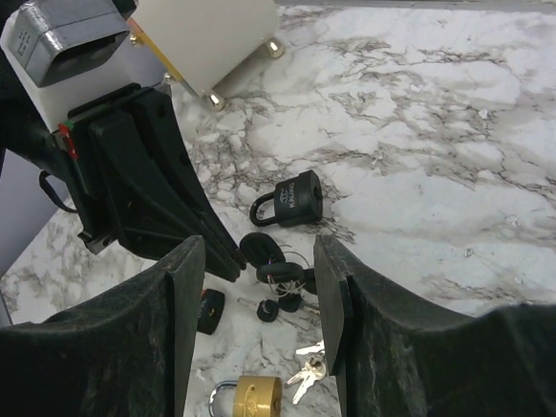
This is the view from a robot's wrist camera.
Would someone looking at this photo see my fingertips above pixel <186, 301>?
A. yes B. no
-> A
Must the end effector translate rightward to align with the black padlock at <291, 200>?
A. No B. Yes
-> B
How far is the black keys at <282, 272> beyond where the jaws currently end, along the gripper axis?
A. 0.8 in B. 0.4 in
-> A
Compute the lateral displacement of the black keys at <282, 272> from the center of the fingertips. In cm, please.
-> right: 1.0 cm
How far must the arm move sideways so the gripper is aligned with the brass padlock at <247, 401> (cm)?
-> left: 1.9 cm
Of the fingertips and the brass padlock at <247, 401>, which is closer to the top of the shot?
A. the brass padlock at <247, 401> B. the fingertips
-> B
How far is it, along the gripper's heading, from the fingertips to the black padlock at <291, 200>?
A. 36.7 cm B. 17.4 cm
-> B
